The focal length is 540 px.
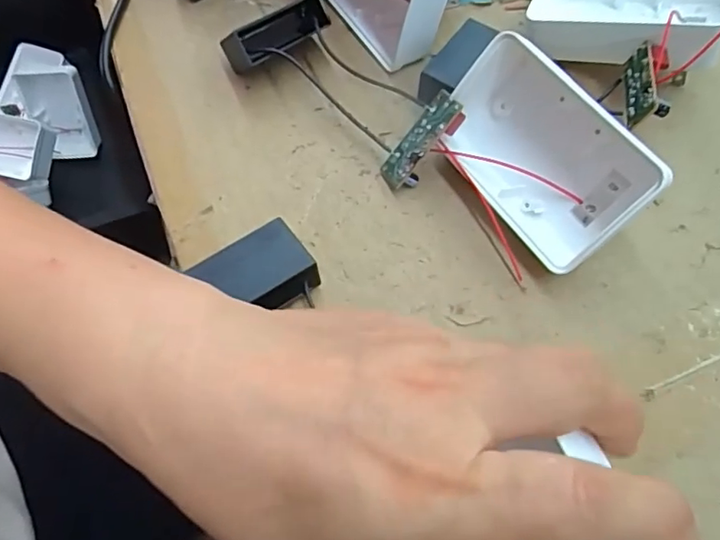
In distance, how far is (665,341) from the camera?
218mm

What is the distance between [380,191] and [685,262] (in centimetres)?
13.7

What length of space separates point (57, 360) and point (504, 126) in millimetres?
202

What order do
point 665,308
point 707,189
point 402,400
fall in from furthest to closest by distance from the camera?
point 707,189
point 665,308
point 402,400

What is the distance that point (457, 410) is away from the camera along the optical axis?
13.5cm

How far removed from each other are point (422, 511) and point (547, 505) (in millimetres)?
29

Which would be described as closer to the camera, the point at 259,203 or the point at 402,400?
the point at 402,400

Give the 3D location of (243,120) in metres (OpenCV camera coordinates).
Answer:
(-0.057, -0.074, 0.265)

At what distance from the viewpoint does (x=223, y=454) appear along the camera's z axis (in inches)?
5.14

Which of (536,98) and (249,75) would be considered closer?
(536,98)

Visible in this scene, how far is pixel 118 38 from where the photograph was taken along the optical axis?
284 millimetres

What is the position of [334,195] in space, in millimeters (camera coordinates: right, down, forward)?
(-12, -34, 247)

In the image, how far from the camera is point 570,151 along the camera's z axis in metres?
0.233

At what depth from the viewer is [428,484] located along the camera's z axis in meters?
0.125

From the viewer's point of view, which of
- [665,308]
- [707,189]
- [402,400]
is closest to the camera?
[402,400]

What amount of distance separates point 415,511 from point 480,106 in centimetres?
18.3

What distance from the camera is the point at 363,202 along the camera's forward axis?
0.246 meters

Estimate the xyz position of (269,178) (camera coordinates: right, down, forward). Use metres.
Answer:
(-0.042, -0.042, 0.248)

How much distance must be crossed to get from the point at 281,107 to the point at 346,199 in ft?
0.209

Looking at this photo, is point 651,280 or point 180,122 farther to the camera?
point 180,122

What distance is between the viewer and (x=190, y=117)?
0.266 metres

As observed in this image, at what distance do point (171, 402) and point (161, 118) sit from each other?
0.177 meters

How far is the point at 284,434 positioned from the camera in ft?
0.428
